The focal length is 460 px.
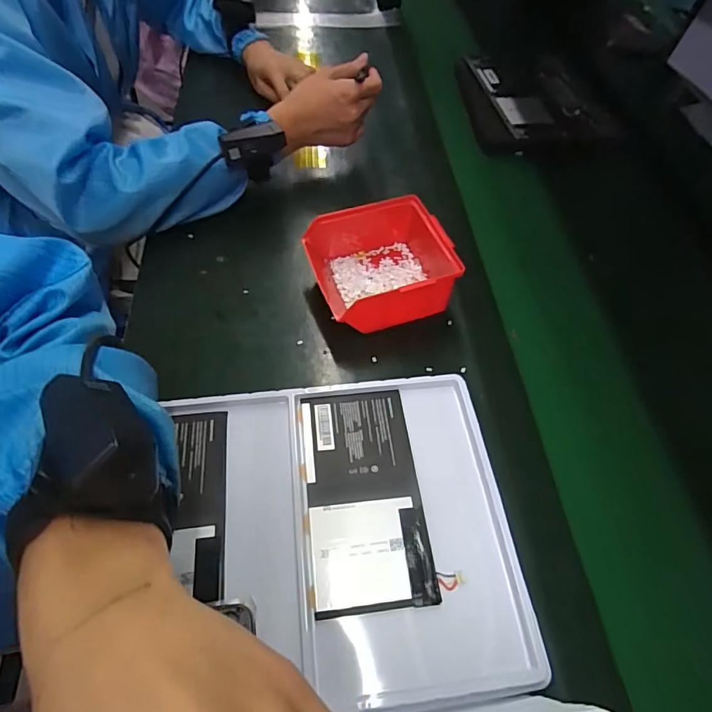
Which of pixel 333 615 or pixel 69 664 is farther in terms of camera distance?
pixel 333 615

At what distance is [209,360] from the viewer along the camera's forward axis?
0.447 metres

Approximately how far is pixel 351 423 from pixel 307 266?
0.672ft

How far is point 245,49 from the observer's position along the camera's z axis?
28.37 inches

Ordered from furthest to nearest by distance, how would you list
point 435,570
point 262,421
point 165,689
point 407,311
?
point 407,311, point 262,421, point 435,570, point 165,689

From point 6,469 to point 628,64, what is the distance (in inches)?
51.08

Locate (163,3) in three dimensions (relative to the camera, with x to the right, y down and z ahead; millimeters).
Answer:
(-313, -572, 741)

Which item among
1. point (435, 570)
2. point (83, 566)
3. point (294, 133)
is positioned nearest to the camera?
point (83, 566)

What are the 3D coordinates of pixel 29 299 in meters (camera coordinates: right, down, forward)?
(-0.189, -0.033, 0.265)

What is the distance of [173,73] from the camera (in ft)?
3.876

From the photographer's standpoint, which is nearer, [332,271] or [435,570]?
[435,570]

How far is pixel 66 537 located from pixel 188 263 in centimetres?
38.8

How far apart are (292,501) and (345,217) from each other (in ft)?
0.949

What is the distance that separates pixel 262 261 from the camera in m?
0.528

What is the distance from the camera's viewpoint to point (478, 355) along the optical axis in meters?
0.497

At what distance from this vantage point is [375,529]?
0.358 m

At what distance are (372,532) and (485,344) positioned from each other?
0.250m

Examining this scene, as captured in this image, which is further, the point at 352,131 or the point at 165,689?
the point at 352,131

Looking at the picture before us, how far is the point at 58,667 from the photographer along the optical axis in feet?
0.501

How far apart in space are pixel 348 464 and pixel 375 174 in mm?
437

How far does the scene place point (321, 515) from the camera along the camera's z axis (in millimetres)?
361

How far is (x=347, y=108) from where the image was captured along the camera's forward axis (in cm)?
55.5

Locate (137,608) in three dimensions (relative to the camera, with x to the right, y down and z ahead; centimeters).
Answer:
(-8.2, 9.5, 17.1)
